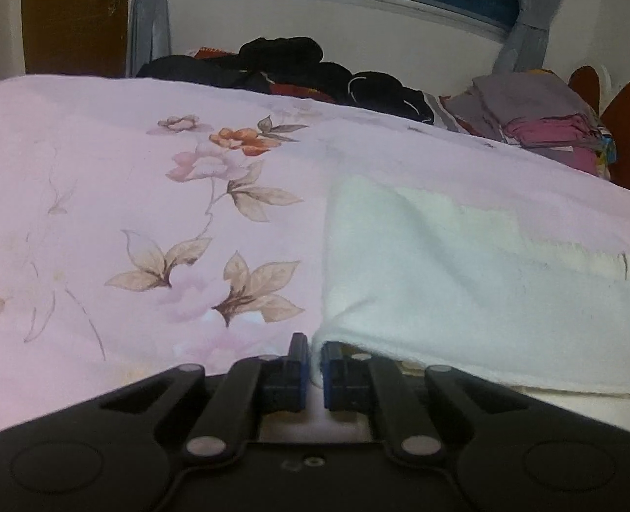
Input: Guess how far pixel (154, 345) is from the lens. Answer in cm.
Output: Approximately 15 centimeters.
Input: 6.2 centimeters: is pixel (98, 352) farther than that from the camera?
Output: Yes.
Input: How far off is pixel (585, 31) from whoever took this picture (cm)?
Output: Approximately 126 centimeters.
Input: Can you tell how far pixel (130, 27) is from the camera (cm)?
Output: Approximately 134 centimeters.
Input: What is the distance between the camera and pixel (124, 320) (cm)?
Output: Approximately 15 centimeters.
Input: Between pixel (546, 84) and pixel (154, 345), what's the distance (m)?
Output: Approximately 1.72 meters.
